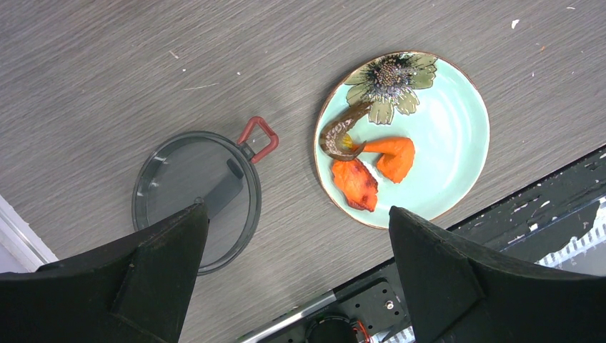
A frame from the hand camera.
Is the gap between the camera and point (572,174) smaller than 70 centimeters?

yes

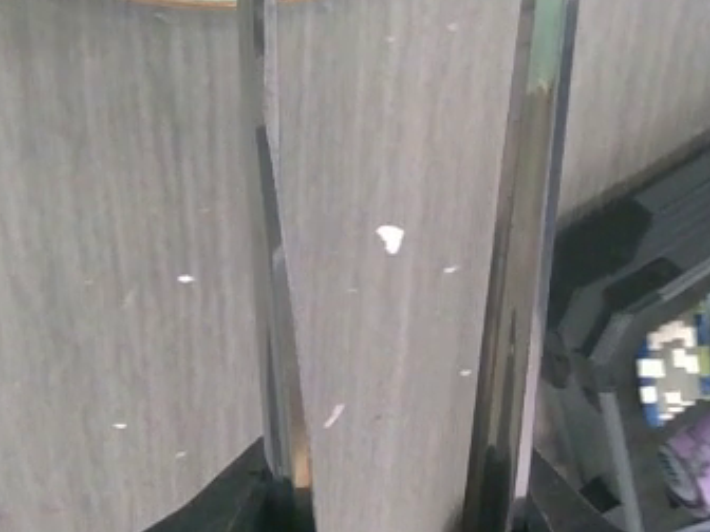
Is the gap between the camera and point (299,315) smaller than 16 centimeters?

no

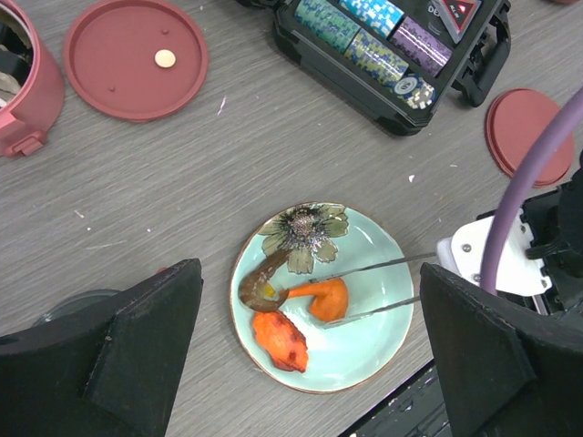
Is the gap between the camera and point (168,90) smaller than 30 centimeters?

no

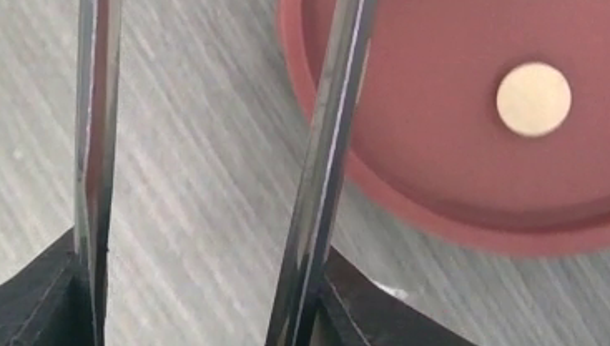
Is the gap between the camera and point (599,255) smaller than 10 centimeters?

no

